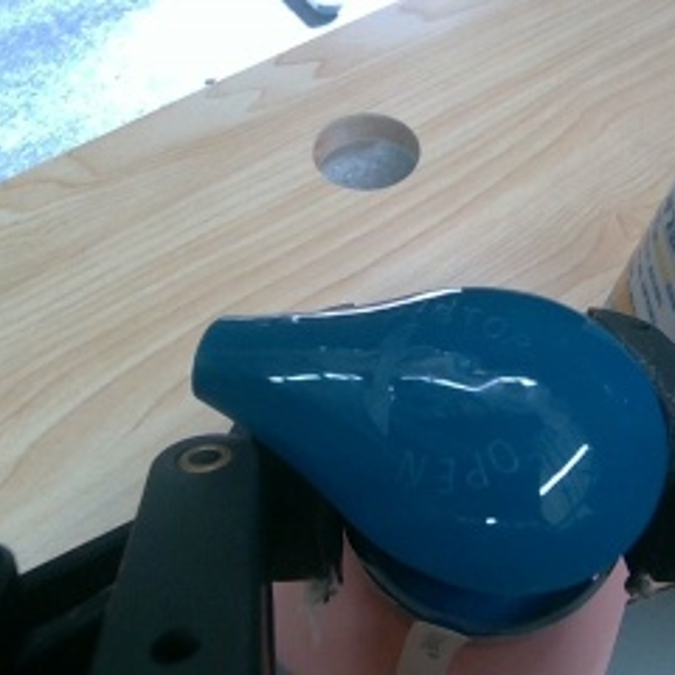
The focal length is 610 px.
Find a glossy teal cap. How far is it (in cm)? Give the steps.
Position in the image: (457, 406)
Edges: (344, 513), (558, 305)
Span in the image = sqrt((558 - 344)^2 + (513 - 305)^2) = 298 px
Actual span ≈ 3.7 cm
Distance = focal length * actual span / span in the image = 610 * 3.7 / 298 = 7.6 cm
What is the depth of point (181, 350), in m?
0.233
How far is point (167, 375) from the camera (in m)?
0.227
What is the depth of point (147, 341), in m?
0.234
